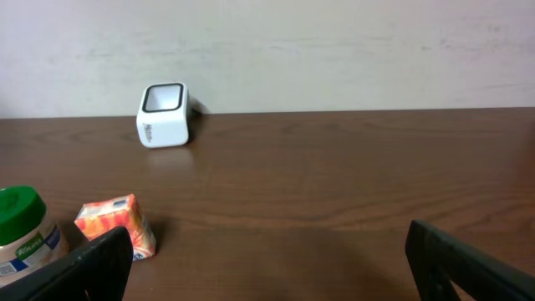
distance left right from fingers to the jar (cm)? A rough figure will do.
left 22
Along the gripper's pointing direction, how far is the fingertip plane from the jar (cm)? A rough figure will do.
13
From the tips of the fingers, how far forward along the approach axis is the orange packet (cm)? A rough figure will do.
13
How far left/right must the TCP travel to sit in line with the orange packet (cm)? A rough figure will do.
left 15
